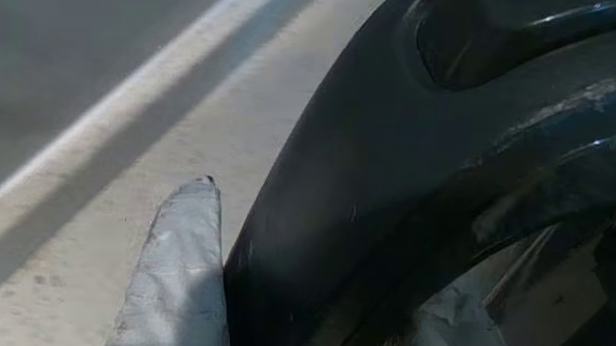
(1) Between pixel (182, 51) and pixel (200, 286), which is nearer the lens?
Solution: pixel (200, 286)
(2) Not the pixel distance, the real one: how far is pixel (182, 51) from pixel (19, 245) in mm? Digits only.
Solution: 125
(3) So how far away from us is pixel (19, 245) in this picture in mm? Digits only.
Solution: 297
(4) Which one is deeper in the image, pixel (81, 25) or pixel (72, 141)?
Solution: pixel (72, 141)
